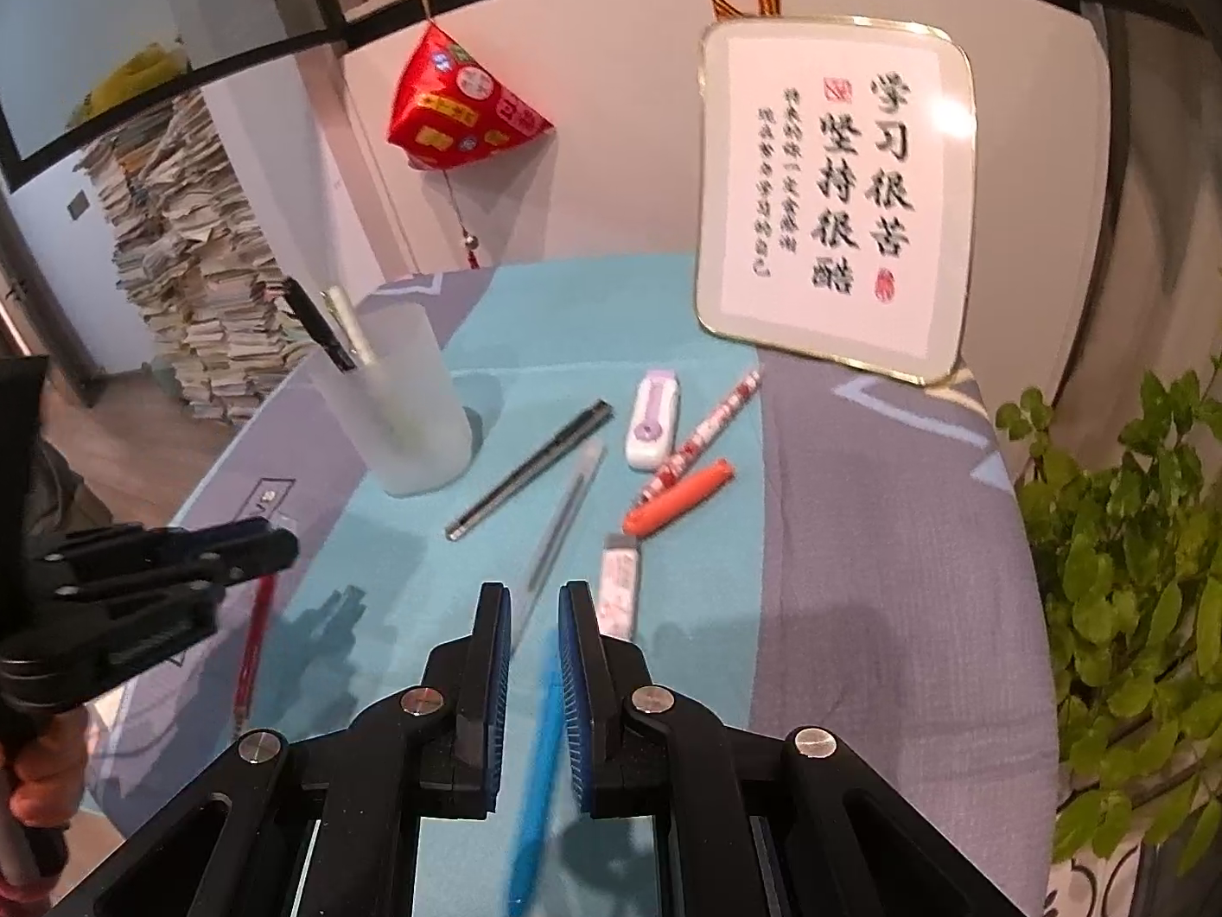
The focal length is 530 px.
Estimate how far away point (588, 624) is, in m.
0.103
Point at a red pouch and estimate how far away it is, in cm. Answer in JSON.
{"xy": [451, 117], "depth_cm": 50.6}
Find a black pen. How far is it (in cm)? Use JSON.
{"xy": [601, 413], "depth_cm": 32.2}
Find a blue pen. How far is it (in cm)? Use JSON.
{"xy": [537, 799], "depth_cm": 17.9}
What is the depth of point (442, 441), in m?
0.308
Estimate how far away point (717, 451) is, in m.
0.286
